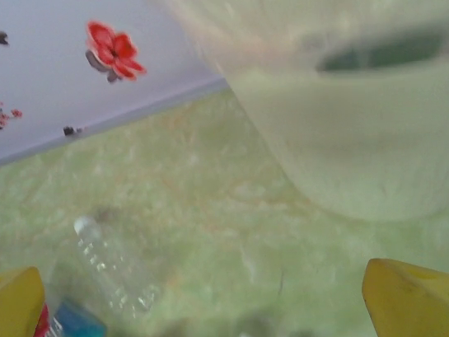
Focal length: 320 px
From the end effector fingertips to the bottle located at (x=126, y=284) it is 0.364 m.
